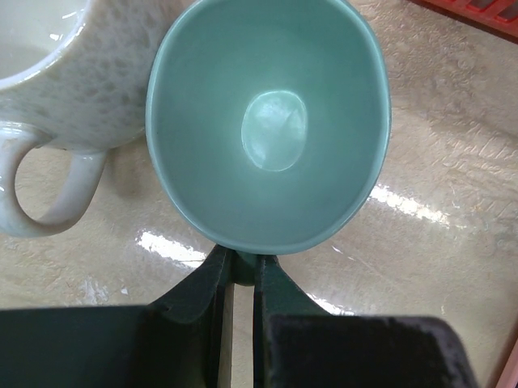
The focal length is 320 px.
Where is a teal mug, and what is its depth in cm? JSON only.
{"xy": [269, 107], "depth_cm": 15.5}
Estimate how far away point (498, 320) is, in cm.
17.4
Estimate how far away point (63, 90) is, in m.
0.093
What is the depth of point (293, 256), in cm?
17.4
